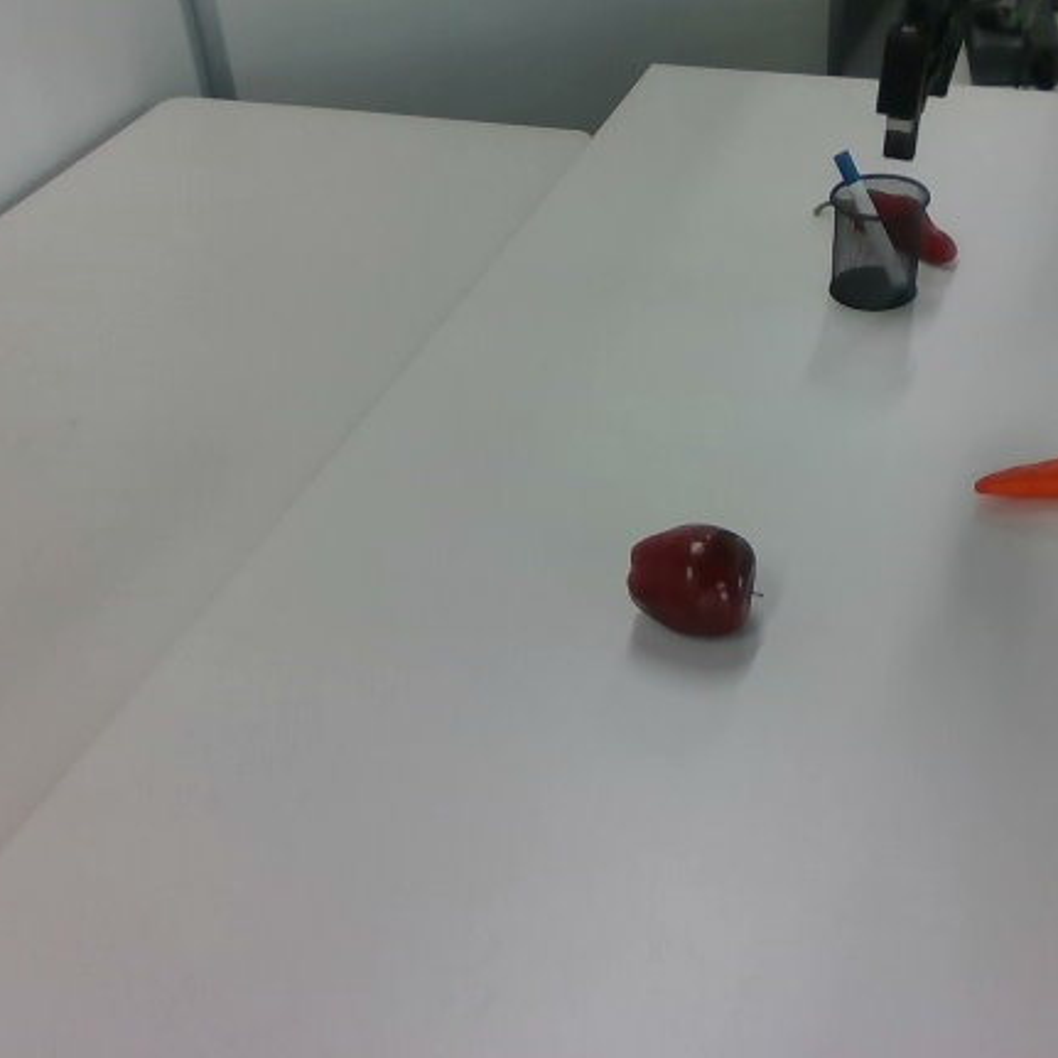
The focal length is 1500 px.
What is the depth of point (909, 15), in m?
0.976
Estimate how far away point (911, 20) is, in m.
0.970
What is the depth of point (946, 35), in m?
0.988
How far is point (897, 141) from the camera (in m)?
1.018
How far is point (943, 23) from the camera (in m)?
0.988
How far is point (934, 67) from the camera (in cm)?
99.1
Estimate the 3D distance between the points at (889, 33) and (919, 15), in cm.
3.3
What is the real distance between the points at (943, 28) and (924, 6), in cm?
2.9
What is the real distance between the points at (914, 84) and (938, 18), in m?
0.052
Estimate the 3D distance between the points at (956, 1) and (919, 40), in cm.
7.7
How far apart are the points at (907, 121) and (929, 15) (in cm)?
7.0
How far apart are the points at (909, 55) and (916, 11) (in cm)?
3.5
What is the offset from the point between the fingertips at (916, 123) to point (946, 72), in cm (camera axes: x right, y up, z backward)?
2.4, 4.0, -1.2
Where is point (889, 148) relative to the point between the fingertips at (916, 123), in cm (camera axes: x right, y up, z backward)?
-2.8, -2.7, 4.3
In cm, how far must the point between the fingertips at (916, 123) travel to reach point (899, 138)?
6.0
